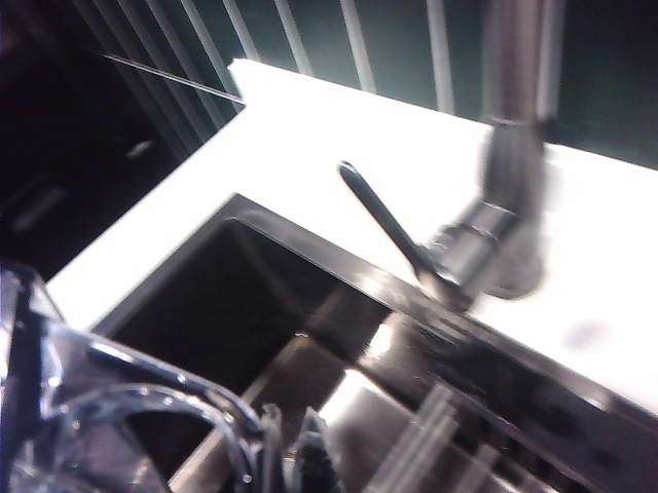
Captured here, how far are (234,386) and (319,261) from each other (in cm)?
22.5

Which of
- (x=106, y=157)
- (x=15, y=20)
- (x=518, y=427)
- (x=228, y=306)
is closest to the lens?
(x=518, y=427)

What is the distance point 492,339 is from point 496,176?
0.367 ft

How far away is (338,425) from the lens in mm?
493

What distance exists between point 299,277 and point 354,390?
16.2 centimetres

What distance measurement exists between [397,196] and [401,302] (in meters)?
0.107

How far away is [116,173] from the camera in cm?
87.0

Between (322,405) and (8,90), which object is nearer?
(322,405)

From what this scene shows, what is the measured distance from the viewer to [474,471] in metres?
0.320

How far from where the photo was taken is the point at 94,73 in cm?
80.6

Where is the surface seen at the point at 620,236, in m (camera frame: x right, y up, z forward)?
(0.195, 0.006, 0.320)

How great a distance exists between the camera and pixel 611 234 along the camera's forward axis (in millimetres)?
324

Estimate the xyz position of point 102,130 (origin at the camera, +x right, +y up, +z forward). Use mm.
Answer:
(-414, 203, 835)

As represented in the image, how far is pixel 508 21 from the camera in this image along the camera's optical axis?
0.184 m

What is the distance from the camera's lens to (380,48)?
0.358 metres

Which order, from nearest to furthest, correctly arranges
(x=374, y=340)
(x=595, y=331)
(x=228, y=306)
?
(x=595, y=331) < (x=374, y=340) < (x=228, y=306)

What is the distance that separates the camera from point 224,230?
1.424ft

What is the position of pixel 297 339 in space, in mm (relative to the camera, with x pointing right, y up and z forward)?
(-45, -113, 559)

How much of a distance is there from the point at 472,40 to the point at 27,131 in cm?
74.7

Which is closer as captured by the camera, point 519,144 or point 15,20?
point 519,144

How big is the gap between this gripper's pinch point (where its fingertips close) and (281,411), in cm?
45.2

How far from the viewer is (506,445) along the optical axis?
0.978 ft

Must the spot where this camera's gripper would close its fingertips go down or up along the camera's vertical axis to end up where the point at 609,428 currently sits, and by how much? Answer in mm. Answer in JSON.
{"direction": "down", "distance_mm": 61}

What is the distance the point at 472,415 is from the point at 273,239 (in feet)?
0.688

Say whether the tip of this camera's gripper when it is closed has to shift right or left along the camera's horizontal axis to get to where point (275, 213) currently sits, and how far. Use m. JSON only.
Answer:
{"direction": "left", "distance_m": 0.046}

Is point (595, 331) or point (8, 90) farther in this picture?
point (8, 90)

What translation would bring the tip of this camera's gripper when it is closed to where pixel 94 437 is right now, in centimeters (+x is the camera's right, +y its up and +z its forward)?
(-4.2, -0.4, 0.4)
